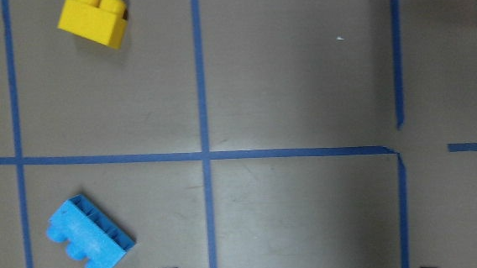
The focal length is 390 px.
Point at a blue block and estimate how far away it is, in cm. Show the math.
Position in the image: (79, 223)
Opposite edges: (58, 208), (116, 262)
Size in the image = sqrt((116 - 58)^2 + (262 - 208)^2) = 79 px
Actual size ≈ 9.5 cm
Depth = focal length * actual size / size in the image = 390 * 9.5 / 79 = 46.9 cm
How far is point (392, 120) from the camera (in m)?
0.474
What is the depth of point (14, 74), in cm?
49.1
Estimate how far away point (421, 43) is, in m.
0.466
